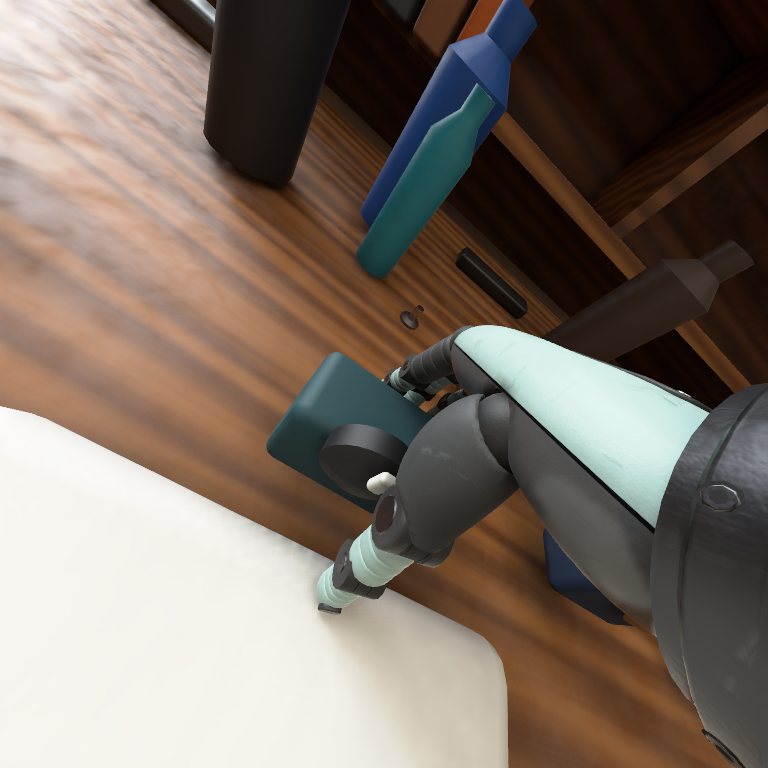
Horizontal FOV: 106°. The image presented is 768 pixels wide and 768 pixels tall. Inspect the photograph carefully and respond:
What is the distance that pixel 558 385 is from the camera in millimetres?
63

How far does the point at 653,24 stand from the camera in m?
0.508

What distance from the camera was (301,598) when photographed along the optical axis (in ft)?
0.392

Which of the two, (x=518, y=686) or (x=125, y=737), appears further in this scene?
(x=518, y=686)

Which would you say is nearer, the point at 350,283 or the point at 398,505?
the point at 398,505

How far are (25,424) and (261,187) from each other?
34.6 cm

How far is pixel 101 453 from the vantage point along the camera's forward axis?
114 millimetres

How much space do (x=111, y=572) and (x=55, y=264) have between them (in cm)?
20.3

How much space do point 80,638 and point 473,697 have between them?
0.525 ft

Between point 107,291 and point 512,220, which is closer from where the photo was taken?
point 107,291

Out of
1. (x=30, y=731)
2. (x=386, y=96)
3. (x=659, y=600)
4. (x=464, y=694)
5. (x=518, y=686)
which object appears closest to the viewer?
(x=659, y=600)

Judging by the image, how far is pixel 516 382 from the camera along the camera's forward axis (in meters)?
0.073

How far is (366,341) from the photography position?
12.31 inches

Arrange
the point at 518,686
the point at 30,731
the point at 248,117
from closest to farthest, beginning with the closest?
the point at 30,731
the point at 518,686
the point at 248,117

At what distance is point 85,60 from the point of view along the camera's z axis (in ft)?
0.943

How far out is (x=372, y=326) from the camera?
1.087 ft

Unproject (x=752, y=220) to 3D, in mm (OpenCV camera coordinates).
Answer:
(810, -359, 637)

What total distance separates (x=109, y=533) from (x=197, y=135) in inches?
16.47

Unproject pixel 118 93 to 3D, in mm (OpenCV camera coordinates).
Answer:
(-266, -291, 290)

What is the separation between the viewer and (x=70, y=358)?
165mm

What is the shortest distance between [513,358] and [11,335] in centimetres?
24.9

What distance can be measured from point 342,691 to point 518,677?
0.190 m

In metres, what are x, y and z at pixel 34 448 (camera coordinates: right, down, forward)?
(-0.121, 0.022, 0.100)
